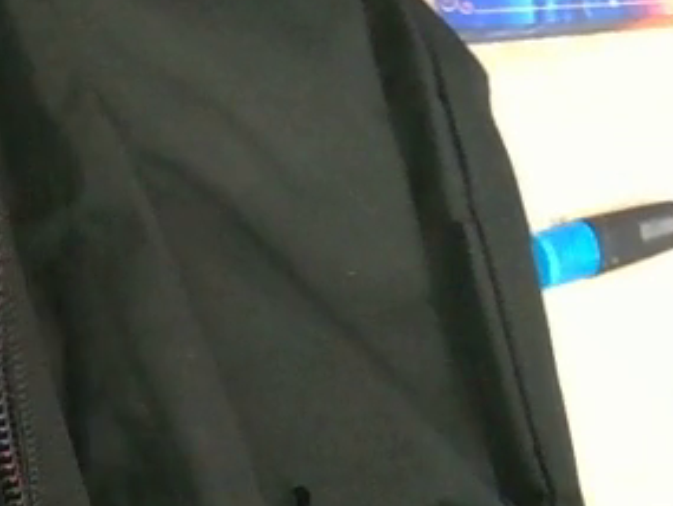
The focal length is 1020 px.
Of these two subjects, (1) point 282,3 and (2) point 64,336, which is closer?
(2) point 64,336

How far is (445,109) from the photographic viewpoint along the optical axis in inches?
16.34

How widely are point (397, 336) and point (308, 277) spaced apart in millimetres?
44

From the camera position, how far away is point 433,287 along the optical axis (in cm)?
41.0

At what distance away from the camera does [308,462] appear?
33.9 cm

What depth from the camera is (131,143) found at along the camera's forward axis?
1.061ft

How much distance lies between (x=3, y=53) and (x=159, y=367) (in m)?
0.106

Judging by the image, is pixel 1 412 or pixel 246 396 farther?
pixel 246 396

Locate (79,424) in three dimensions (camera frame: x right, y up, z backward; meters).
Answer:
(-0.075, -0.050, -0.287)

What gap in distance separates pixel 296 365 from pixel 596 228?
0.692 ft

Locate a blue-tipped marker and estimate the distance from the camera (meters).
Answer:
[605,239], 0.512 meters

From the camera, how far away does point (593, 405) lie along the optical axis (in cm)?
51.3

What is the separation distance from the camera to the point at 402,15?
0.406 m

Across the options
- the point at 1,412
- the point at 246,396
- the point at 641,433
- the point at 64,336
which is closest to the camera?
the point at 1,412

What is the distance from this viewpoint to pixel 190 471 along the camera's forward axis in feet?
0.935

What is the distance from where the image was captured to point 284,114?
370 mm

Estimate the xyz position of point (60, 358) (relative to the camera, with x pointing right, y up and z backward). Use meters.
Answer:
(-0.081, -0.030, -0.288)

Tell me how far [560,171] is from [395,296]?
164mm
